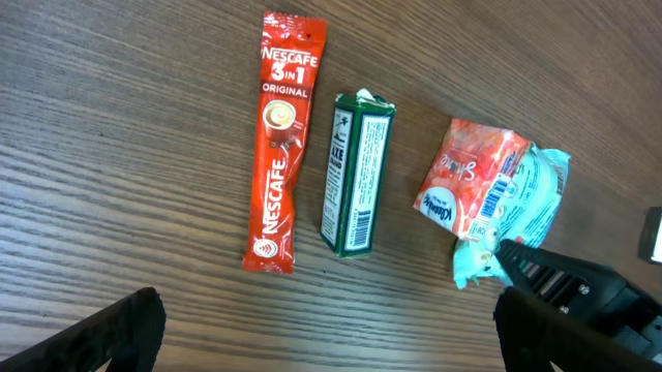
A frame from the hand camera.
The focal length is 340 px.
If a person looks straight into the lens, is the green pack on their left side relative to the red-and-white packet located at (471,186)?
Answer: no
After releasing the red-and-white packet located at (471,186), which way in the camera image should the wrist move to get to the green pack, right or left?
Answer: left
